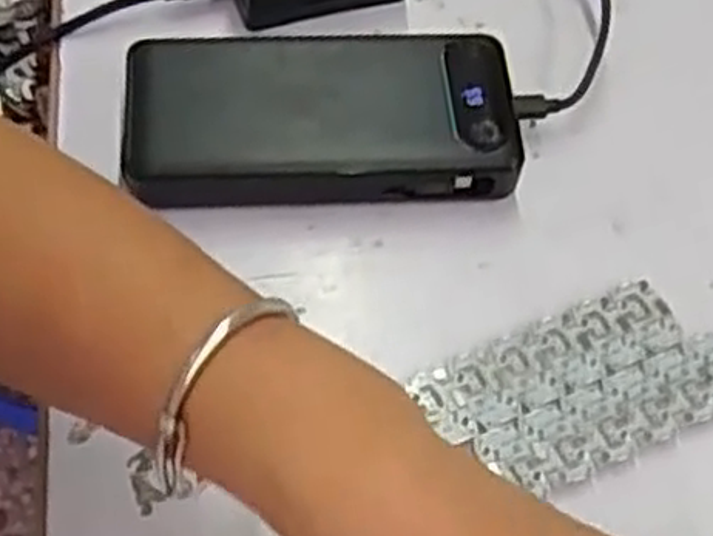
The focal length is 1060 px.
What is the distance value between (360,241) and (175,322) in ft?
0.573

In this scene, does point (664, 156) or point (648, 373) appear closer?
point (648, 373)

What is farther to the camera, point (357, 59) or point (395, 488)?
point (357, 59)

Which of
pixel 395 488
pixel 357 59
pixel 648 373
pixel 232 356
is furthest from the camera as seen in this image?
pixel 357 59

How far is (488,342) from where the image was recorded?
401 millimetres

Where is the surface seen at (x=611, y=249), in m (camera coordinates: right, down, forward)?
(0.101, -0.007, 0.429)

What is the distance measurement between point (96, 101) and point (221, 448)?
27.6 cm

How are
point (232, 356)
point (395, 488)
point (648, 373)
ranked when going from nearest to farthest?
point (395, 488)
point (232, 356)
point (648, 373)

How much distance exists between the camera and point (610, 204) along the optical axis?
0.438 meters

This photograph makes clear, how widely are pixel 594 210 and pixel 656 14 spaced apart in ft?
0.388

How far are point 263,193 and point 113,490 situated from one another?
0.130 metres

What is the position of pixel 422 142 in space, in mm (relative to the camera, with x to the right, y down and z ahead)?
(26, -49, 425)

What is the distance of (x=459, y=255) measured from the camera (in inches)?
16.68

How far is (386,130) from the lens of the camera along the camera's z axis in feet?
1.391

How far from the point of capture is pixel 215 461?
9.80 inches

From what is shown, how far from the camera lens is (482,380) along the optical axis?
392mm

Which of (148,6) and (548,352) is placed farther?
(148,6)

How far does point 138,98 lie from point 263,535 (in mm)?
187

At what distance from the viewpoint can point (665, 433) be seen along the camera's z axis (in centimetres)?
38.7

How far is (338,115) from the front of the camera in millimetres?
423

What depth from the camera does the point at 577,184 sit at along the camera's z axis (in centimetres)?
44.3

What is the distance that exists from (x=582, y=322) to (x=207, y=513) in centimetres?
15.8

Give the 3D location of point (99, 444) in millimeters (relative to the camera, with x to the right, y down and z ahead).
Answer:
(-91, 62, 370)
